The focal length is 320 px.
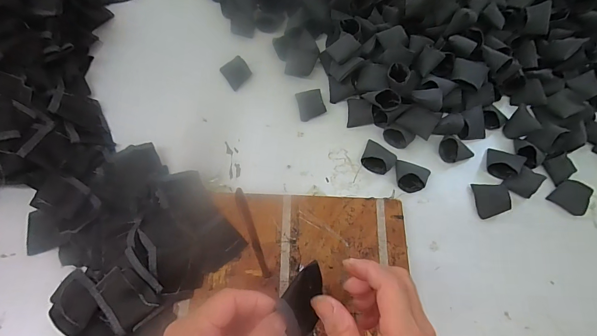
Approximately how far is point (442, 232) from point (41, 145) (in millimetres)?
457

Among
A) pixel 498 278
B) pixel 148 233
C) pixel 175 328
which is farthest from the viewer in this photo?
pixel 498 278

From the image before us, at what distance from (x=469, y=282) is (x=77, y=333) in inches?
15.99

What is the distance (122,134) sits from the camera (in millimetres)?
408

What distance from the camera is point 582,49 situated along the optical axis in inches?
17.45

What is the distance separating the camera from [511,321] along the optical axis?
1.135ft

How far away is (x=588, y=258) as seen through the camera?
15.01 inches

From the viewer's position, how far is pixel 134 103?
1.416 feet

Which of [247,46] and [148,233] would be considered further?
[247,46]

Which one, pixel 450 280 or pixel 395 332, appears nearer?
pixel 395 332

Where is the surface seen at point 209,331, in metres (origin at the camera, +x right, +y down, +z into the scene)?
(-0.053, 0.098, 0.195)

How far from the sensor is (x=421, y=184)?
0.388 meters

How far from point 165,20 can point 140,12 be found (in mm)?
45

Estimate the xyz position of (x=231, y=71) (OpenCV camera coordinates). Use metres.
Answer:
(-0.095, -0.136, 0.456)

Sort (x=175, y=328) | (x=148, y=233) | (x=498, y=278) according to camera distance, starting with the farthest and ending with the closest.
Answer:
(x=498, y=278) > (x=148, y=233) > (x=175, y=328)

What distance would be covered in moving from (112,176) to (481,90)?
1.533ft

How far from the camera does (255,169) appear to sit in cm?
40.2

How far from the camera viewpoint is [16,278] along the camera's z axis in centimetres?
33.3

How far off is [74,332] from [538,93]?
2.044 ft

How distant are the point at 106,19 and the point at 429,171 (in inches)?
20.13

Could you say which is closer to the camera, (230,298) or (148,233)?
(230,298)

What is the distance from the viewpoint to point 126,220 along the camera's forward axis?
0.340 metres

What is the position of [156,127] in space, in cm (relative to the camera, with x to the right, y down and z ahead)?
(-18.3, -5.2, 41.8)
